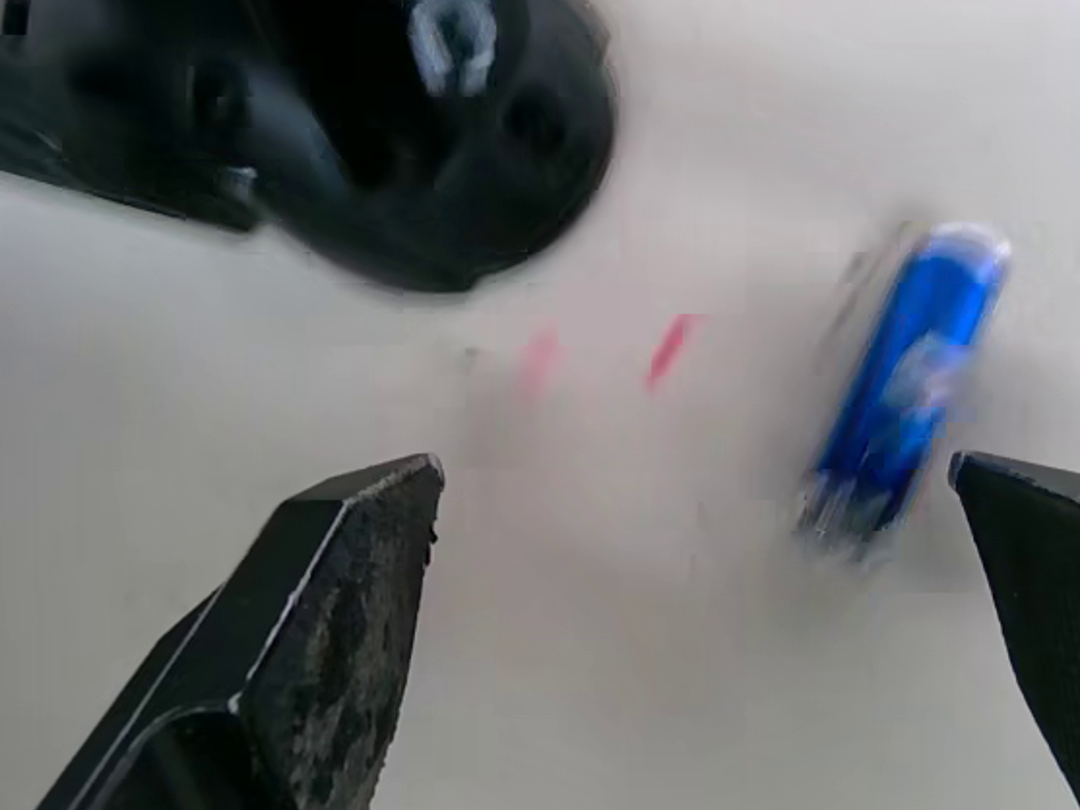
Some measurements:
open gripper how much for the blue battery? No need to be exact. Approximately 14 mm.
How far is the blue battery from me, looking through this camera? No need to be exact. Approximately 108 mm.
Along whichever side is longest, how long is the blue battery? No need to be exact. Approximately 54 mm.
